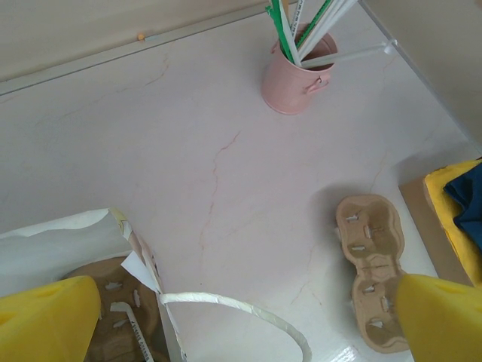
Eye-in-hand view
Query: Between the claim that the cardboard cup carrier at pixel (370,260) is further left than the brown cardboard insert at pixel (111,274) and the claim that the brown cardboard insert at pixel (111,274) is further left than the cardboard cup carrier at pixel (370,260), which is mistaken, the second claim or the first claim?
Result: The first claim.
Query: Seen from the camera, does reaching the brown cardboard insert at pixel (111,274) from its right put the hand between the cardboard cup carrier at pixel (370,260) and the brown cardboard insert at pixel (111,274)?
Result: Yes.
